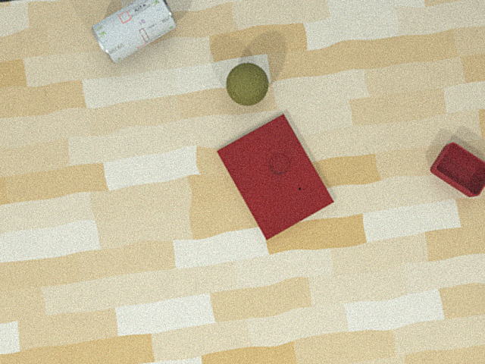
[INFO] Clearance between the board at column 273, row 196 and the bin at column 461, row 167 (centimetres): 16.3
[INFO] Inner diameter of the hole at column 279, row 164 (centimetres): 3.4
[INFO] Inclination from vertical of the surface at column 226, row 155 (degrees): 89
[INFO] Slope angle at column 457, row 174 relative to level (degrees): 0
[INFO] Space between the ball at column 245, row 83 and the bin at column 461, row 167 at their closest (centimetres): 28.7
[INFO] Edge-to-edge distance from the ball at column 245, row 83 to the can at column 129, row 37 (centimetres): 11.2
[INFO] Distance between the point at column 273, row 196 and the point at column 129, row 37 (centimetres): 33.1
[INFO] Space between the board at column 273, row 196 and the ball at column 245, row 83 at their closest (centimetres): 3.6
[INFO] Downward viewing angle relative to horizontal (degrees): 85
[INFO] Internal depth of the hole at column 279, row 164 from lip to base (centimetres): 0.4
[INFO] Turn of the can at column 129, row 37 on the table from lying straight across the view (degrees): 32
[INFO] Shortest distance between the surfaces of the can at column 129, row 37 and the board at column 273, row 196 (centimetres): 20.0
